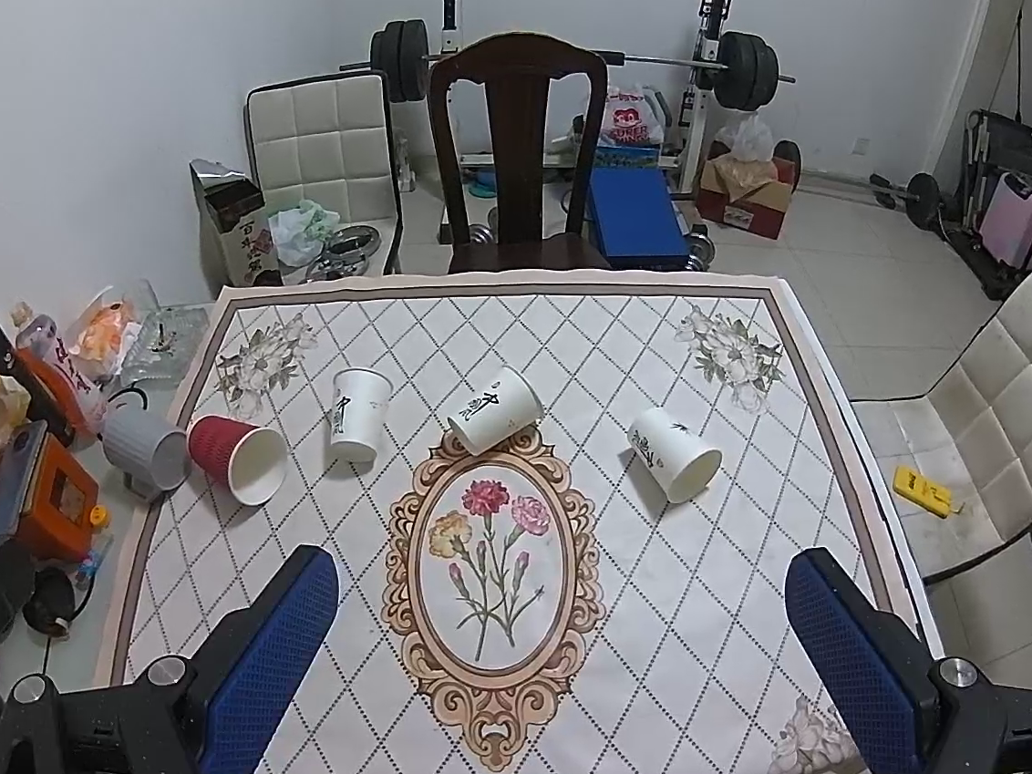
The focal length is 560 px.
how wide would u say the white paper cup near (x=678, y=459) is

My estimate is 2.4 inches.

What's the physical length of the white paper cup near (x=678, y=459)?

Roughly 4.0 inches at its longest.

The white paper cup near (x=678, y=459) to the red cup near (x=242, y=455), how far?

Straight line: 17.6 inches.

